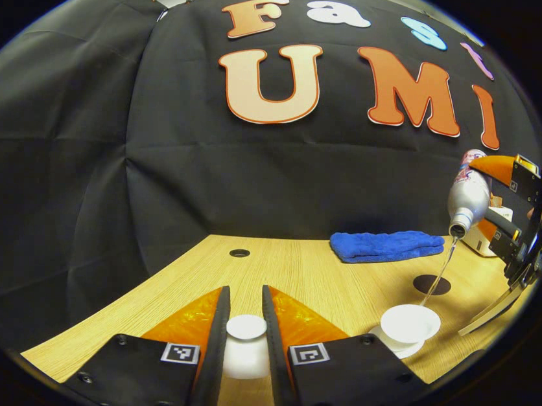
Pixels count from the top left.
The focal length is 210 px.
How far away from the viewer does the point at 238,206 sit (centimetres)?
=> Roughly 63.8 cm.
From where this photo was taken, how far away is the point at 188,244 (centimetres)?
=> Roughly 66.4 cm.
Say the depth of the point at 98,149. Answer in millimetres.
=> Roughly 413 mm.
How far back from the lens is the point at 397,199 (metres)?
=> Roughly 0.574 m.
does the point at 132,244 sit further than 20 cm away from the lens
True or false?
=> True.
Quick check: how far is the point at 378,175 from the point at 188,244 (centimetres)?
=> Roughly 67.2 cm.
